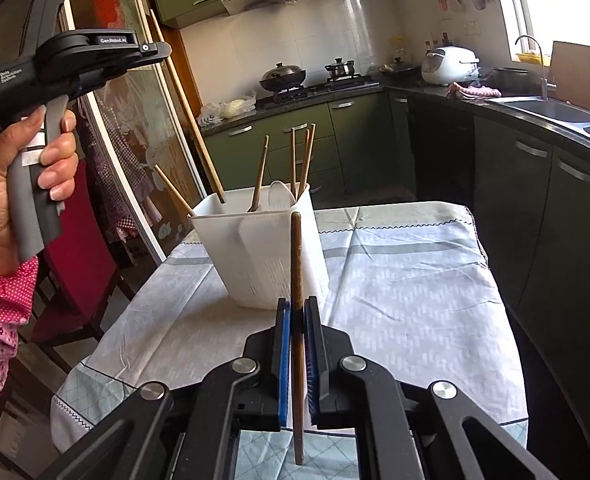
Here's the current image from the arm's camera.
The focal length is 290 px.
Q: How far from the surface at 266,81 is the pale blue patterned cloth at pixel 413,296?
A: 181.7cm
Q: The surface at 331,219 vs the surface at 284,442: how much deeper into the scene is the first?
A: 32.1cm
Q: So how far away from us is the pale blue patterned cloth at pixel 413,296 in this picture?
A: 34.9cm
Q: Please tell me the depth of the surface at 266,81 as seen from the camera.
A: 173.8cm
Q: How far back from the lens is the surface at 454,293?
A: 33.0cm
